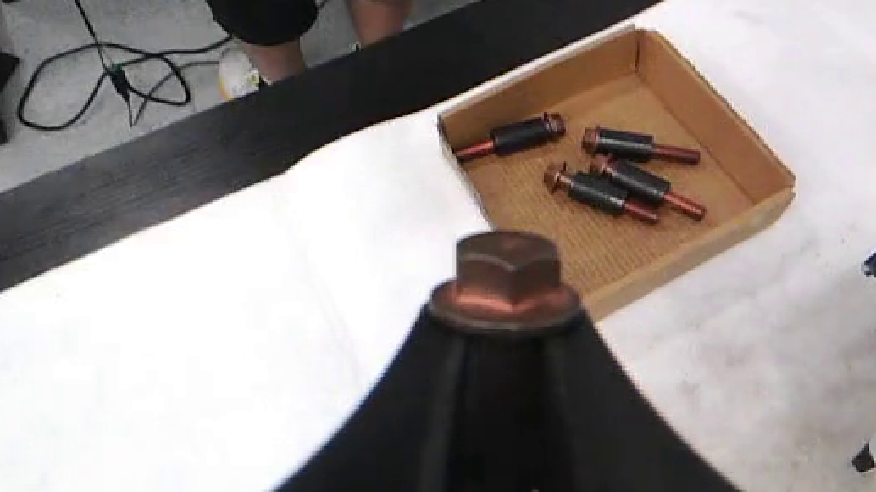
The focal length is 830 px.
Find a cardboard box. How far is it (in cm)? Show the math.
Position in the image: (739, 143)
Edges: (560, 60), (681, 274)
Size in pixels = √((681 − 560)² + (274 − 60)²) = 246 px
True size ≈ 15.8 cm
Distance from the camera = focal length × true size / size in pixels = 830 × 15.8 / 246 = 53.3 cm
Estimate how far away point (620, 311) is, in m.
0.475
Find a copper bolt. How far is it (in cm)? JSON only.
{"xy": [505, 273], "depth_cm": 10.4}
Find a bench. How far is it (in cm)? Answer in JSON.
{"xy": [199, 168], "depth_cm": 54.3}
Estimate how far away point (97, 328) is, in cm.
47.7
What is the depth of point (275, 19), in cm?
107.8
